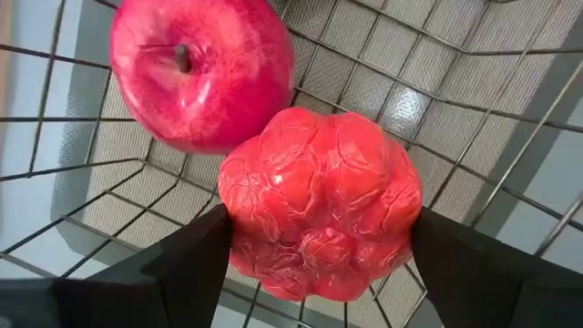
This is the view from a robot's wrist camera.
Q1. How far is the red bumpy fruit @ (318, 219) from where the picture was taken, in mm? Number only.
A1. 92

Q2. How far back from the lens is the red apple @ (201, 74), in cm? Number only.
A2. 10.9

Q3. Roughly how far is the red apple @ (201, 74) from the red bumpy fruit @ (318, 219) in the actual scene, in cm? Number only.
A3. 6.8

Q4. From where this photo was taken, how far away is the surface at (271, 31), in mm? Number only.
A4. 114

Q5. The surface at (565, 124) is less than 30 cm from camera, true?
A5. yes

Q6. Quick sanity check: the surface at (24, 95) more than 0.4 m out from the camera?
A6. no

